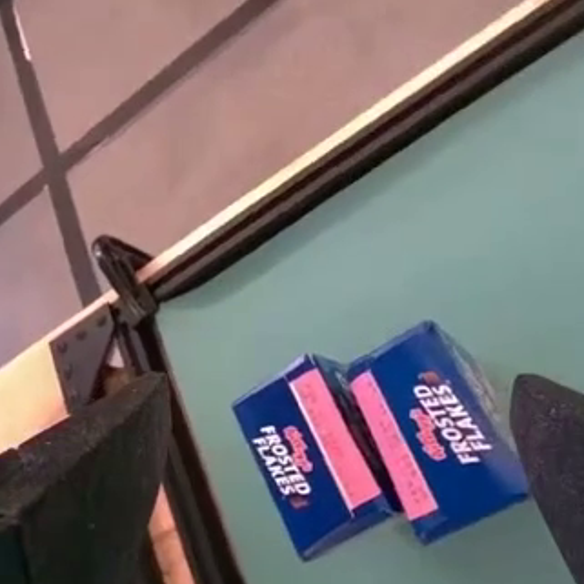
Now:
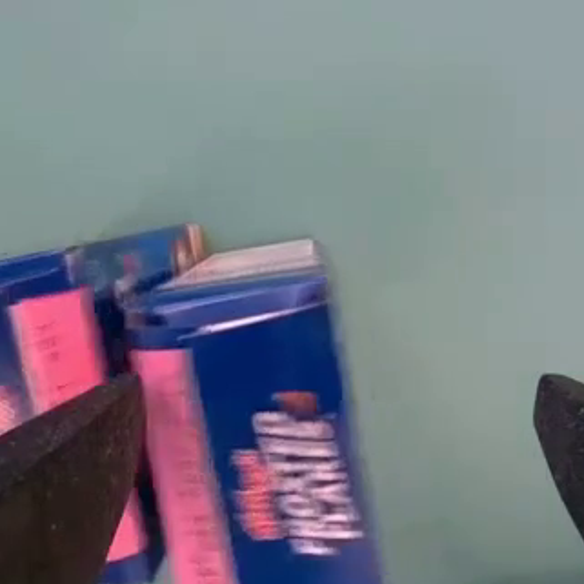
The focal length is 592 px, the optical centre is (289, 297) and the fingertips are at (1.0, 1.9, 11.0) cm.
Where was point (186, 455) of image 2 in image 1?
[385, 424]
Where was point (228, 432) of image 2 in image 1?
[401, 402]
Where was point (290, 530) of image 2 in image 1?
[453, 449]
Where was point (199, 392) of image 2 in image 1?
[378, 386]
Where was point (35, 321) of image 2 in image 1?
[302, 387]
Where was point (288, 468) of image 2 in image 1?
[439, 413]
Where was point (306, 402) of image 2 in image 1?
[435, 376]
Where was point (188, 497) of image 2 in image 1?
[394, 448]
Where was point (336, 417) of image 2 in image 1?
[451, 382]
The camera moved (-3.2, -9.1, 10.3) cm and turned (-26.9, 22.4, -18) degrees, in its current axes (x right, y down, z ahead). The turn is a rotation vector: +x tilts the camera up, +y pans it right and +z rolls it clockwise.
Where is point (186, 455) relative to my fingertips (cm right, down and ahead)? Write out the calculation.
Same point in image 1: (385, 424)
Lens distortion: small
With the camera's turn undone = (385, 424) rotated by (26.9, -22.4, 18) degrees = (150, 127)
Shift in y = 127 - 455 = -328 px
Pixels from centre = 127 - 297 = -170 px
Depth = (focal length × move down - pixels from centre × move ahead) / shift = (592 × (-9.1) - (-170) × 10.3) / (-328) = (-5387.2 - (-1751)) / (-328) = -3636.2 / (-328) = 11.1 cm
Right of the camera = (x - centre x) × depth / focal length = (186 - 289) × 11.1 / 592 = -1.9 cm
Down from the camera = (y - centre y) × depth / focal length = (455 - 297) × 11.1 / 592 = 3.0 cm
Offset = (right, down, depth) - fingertips = (-1.9, 3.0, 11.1) - (1.0, 1.9, 11.0) = (-2.9, 1.1, 0.1) cm
Is that point where the fingertips would close? maybe
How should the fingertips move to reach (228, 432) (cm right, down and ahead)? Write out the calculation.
Same point in image 1: (401, 402)
Lens distortion: small
With the camera's turn undone = (401, 402) rotated by (26.9, -22.4, 18) degrees = (172, 111)
Shift in y = 111 - 432 = -321 px
Pixels from centre = 111 - 297 = -186 px
Depth = (focal length × move down - pixels from centre × move ahead) / shift = (592 × (-9.1) - (-186) × 10.3) / (-321) = (-5387.2 - (-1915.8)) / (-321) = -3471.4 / (-321) = 10.8 cm
Right of the camera = (x - centre x) × depth / focal length = (228 - 289) × 10.8 / 592 = -1.1 cm
Down from the camera = (y - centre y) × depth / focal length = (432 - 297) × 10.8 / 592 = 2.5 cm
Offset = (right, down, depth) - fingertips = (-1.1, 2.5, 10.8) - (1.0, 1.9, 11.0) = (-2.1, 0.6, -0.2) cm
Is that point where the fingertips would close? maybe
